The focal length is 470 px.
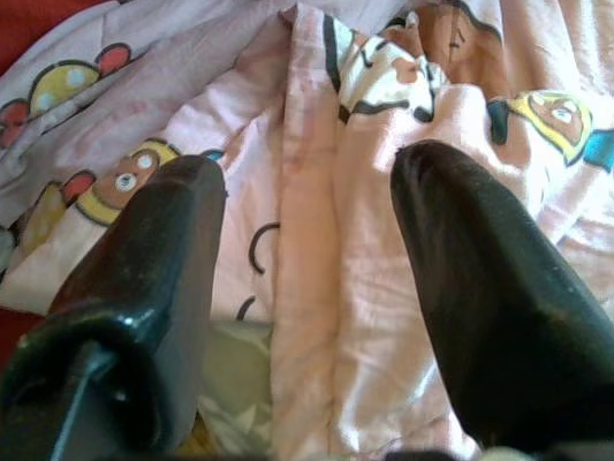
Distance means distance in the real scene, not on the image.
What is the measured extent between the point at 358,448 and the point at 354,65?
26.9 cm

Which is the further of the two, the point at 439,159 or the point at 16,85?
the point at 16,85

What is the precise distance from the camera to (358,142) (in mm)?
312

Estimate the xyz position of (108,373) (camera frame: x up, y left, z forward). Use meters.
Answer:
(-0.020, 0.028, 0.064)

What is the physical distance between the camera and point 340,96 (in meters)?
0.345

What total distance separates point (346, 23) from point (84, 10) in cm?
22.6

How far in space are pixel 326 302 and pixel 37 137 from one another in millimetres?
269

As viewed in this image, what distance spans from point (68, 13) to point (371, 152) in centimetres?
29.0

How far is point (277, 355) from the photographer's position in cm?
30.8

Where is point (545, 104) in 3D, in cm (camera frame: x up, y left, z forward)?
(8.9, -16.7, 32.4)

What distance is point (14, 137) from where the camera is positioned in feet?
1.189

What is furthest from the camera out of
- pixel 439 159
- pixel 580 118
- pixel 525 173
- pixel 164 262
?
pixel 580 118

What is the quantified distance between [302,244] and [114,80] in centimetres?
21.4

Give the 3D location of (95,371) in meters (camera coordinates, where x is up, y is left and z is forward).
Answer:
(-0.019, 0.028, 0.061)

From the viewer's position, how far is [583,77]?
1.414ft

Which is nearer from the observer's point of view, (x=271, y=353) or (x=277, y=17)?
(x=271, y=353)

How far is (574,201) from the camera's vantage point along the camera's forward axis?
1.006 ft

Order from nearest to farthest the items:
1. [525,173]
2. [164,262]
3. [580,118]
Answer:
[164,262] → [525,173] → [580,118]

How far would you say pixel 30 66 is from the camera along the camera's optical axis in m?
0.358

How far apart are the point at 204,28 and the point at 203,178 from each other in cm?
35.3

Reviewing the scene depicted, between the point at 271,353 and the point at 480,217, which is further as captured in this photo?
the point at 271,353

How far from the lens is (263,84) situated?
1.200 feet

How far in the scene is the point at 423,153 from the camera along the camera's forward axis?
0.298 feet
